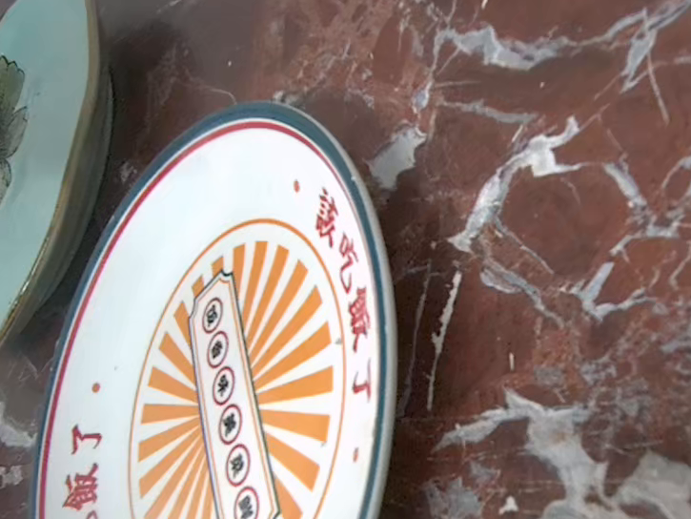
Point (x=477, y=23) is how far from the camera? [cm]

18

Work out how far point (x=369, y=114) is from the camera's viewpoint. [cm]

21

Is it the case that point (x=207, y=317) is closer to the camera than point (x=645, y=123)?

No.

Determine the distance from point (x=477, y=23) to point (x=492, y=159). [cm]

4

